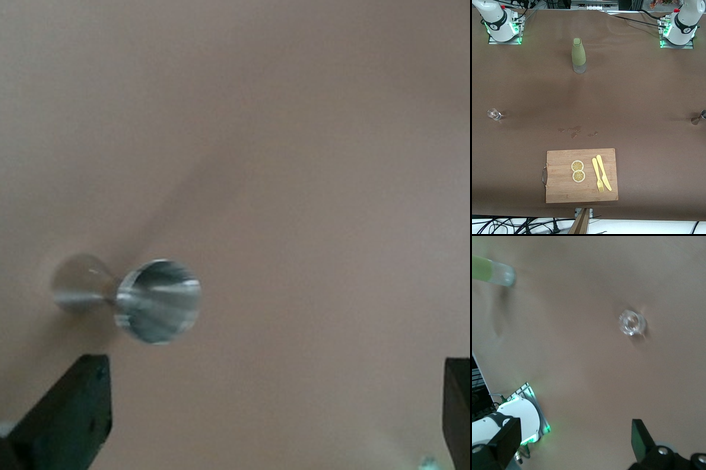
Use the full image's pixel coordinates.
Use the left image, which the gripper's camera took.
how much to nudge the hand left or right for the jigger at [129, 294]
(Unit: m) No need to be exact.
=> Left by 0.10 metres.
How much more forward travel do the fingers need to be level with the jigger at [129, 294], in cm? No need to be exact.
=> Approximately 16 centimetres.
